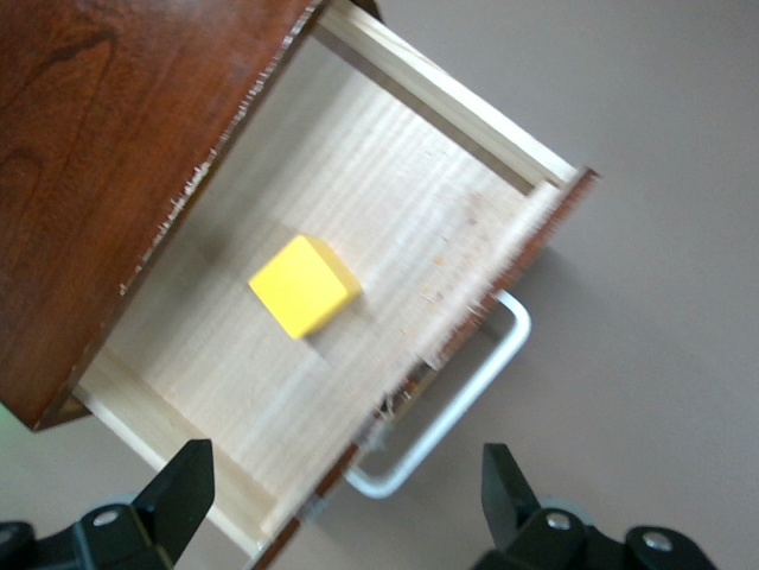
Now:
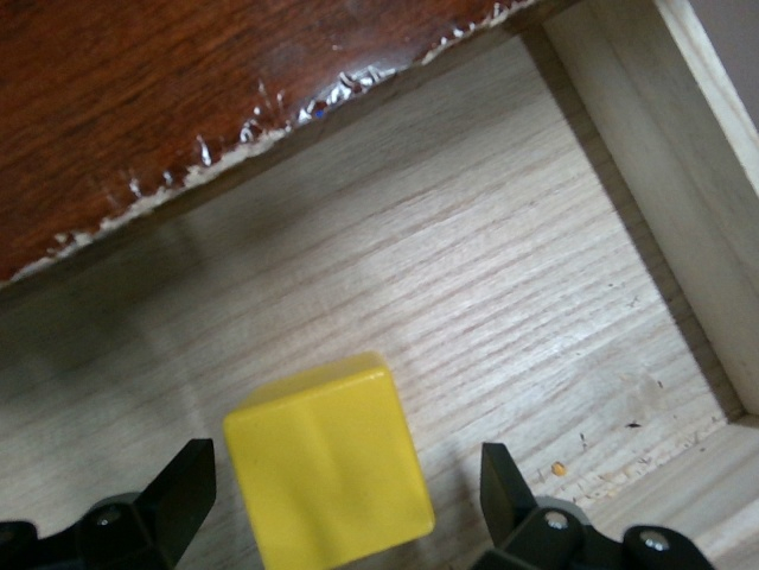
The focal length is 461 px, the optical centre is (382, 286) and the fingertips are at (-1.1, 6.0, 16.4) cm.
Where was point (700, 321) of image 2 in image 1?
[487, 149]
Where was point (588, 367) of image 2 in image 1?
[434, 202]
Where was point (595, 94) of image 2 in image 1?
[372, 60]
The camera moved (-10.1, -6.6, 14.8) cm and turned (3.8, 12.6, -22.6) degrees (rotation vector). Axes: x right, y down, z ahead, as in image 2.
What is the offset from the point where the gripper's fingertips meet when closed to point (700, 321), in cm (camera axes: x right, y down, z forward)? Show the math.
In image 1: (487, 149)
Lens distortion: small
With the camera's turn undone = (487, 149) rotated by (-3.8, -12.6, 22.6) degrees = (422, 214)
Parallax in x = 422 − 700 = -278 px
Pixels from centre = 422 − 382 = 40 px
Depth = (focal length × move right − pixels from centre × move ahead) / parallax = (461 × (-10.1) − 40 × 14.8) / (-278) = (-4656.1 − 592) / (-278) = -5248.1 / (-278) = 18.9 cm
Right of the camera ≈ 13.2 cm
Down from the camera ≈ 1.4 cm
From the fingertips = (right, down, depth) − fingertips = (13.2, 1.4, 18.9) − (-1.1, 6.0, 16.4) = (14.3, -4.6, 2.5) cm
Between the fingers? no
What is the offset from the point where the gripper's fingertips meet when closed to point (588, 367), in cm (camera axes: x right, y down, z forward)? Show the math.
In image 1: (434, 202)
Lens distortion: small
With the camera's turn undone = (434, 202) rotated by (-3.8, -12.6, 22.6) degrees = (357, 239)
Parallax in x = 357 − 588 = -231 px
Pixels from centre = 357 − 382 = -25 px
Depth = (focal length × move right − pixels from centre × move ahead) / parallax = (461 × (-10.1) − (-25) × 14.8) / (-231) = (-4656.1 − (-370)) / (-231) = -4286.1 / (-231) = 18.6 cm
Right of the camera = (x − centre x) × depth / focal length = (588 − 382) × 18.6 / 461 = 8.3 cm
Down from the camera = (y − centre y) × depth / focal length = (367 − 286) × 18.6 / 461 = 3.3 cm
From the fingertips = (right, down, depth) − fingertips = (8.3, 3.3, 18.6) − (-1.1, 6.0, 16.4) = (9.4, -2.7, 2.2) cm
Between the fingers? no
